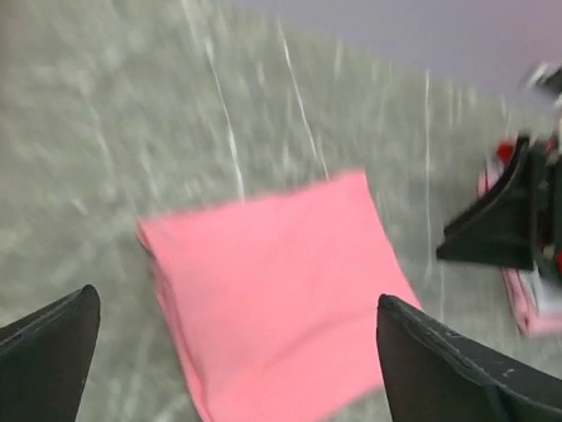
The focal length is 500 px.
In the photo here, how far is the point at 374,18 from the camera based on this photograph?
621 millimetres

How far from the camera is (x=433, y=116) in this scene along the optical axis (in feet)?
2.244

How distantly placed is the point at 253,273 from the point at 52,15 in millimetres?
295

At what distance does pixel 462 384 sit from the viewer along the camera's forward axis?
0.086 meters

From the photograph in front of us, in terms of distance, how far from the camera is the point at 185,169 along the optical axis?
450mm

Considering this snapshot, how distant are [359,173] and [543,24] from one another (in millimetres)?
334

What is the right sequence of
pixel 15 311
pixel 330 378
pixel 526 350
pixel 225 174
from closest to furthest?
pixel 15 311
pixel 330 378
pixel 225 174
pixel 526 350

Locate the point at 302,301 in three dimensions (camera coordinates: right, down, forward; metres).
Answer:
(0.019, 0.083, 0.451)

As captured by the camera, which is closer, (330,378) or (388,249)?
(330,378)

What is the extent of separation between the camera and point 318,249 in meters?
0.488

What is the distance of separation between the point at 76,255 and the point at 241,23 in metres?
0.335

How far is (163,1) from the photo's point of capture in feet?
1.712

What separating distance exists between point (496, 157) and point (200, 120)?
413mm

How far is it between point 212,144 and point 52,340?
379 mm

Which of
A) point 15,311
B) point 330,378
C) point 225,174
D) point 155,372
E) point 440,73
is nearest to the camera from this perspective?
point 15,311

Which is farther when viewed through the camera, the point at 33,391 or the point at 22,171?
the point at 22,171

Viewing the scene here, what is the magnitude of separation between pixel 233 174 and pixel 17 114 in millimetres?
192

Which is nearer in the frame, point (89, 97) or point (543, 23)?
point (89, 97)

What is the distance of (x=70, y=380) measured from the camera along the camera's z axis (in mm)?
121

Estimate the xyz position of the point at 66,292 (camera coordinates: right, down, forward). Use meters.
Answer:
(-0.159, 0.060, 0.354)

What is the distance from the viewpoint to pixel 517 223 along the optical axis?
1.339ft

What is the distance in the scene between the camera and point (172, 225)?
42.0 cm

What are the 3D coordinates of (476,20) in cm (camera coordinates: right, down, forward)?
(24.3, -23.6, 64.2)
